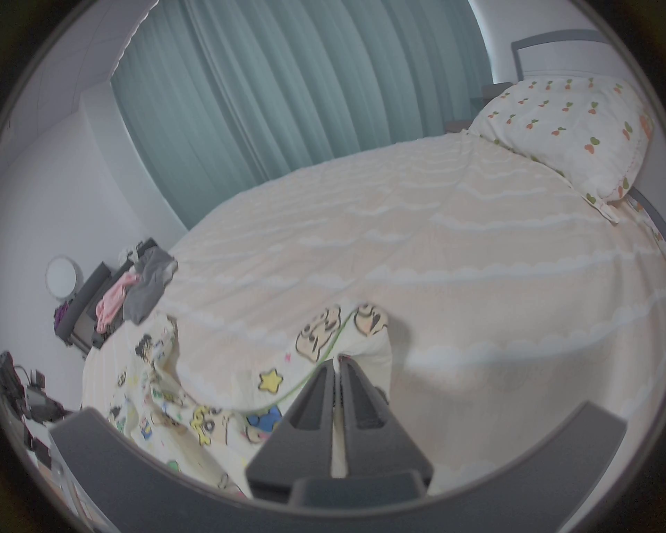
Which is nearest the camera out of the spot at (334,170) and the spot at (226,301)?
The spot at (226,301).
Which is nearest the camera out of the spot at (408,148) and the spot at (468,380)?
The spot at (468,380).
Which is nearest the camera out of the spot at (391,239) and the spot at (276,134)?
The spot at (391,239).
What is the distance between the spot at (468,380) and the spot at (226,301), measured point to point? In inches, please. Round it. Don't use digits.
Eleven inches.
What's the camera's distance to the spot at (381,150)? In inches, please. Round it. Don't use digits.
Twenty-seven inches.
Now find how far the spot at (381,150) is from the spot at (334,170). In inches, please. Round it. Don't use digits.
Ten inches.
